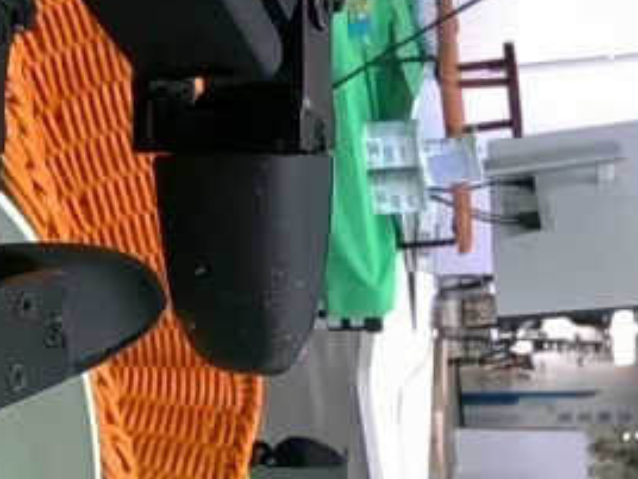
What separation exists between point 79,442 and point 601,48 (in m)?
1.928

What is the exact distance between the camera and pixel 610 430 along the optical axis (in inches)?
220.29

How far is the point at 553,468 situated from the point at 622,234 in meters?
4.504

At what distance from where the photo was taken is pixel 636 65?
2.051 m

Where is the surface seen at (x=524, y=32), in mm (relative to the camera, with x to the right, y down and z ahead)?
(442, -451, 2039)

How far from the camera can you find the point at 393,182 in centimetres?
102.6

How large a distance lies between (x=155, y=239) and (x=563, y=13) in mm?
1710

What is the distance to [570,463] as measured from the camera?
18.461ft

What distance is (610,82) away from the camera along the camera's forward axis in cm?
207.8

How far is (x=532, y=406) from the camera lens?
18.545 feet

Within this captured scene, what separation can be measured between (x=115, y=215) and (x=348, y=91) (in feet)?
1.704

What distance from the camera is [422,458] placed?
5.152 ft

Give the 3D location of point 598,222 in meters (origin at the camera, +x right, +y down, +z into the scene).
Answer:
(0.418, -0.029, 1.463)

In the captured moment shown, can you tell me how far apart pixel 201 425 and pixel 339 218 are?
0.524 meters

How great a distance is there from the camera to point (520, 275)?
1405 mm

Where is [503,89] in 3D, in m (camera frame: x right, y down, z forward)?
(0.233, -0.193, 1.207)

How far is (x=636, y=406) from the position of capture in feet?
18.120
